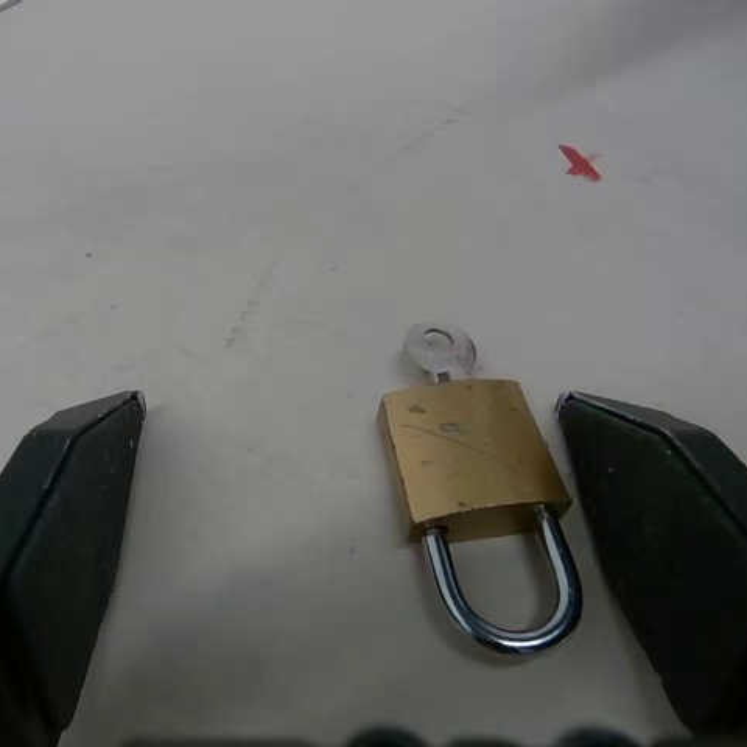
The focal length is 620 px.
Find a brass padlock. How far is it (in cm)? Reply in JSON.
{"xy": [475, 473], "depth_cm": 8.9}
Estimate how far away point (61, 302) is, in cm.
12.2
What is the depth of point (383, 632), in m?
0.085
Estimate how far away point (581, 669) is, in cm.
8.1
